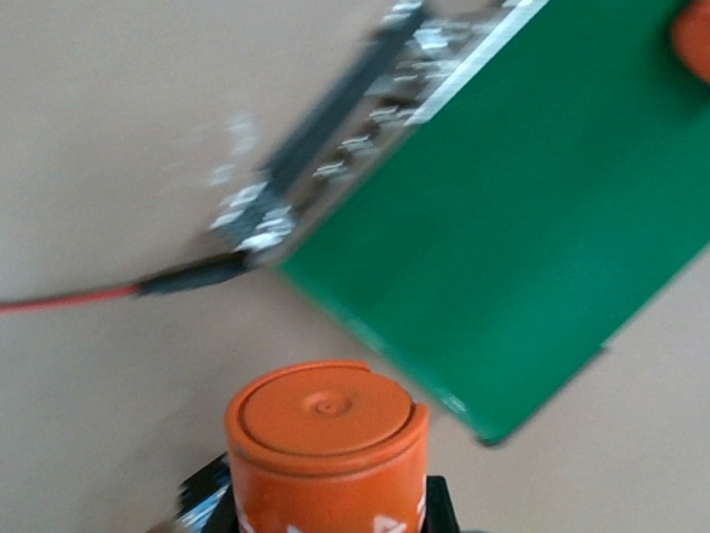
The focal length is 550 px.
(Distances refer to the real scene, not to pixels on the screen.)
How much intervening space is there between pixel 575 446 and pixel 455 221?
0.818 ft

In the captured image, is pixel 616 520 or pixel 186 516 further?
pixel 616 520

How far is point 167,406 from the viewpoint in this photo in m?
0.300

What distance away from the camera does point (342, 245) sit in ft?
0.721

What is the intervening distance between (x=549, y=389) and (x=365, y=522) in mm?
187

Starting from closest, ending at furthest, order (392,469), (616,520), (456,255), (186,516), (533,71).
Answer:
(392,469) < (533,71) < (456,255) < (186,516) < (616,520)

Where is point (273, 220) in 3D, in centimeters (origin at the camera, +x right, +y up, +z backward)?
(-3.1, 1.7, -21.3)

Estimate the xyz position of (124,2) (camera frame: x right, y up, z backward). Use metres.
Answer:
(-0.094, 0.108, -0.233)

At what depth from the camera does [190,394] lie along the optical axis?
0.301 metres

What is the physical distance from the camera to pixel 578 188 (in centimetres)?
23.3

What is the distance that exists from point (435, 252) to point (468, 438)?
0.599 ft

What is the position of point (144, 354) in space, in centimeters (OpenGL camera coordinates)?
(-10.9, -4.6, -28.7)

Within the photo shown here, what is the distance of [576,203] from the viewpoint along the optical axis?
235 mm

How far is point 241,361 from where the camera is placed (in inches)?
11.86

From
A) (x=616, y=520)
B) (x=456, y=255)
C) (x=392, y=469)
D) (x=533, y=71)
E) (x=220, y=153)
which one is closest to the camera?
(x=392, y=469)

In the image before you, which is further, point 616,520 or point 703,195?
point 616,520

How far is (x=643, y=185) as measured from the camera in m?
0.239

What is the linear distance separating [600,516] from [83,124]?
1.462 ft

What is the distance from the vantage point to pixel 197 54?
24.5cm

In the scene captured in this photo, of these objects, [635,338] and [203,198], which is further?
[635,338]

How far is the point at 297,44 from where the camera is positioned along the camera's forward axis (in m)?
0.254

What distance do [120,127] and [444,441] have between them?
0.262 m

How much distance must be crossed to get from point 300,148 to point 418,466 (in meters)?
0.136
